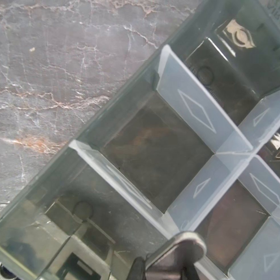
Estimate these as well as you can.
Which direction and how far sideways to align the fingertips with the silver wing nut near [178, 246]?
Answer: 0.6 centimeters to the right.
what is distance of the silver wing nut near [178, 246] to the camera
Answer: About 8.0 centimeters.
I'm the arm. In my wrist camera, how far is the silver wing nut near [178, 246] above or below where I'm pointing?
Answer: 2.3 centimeters up.
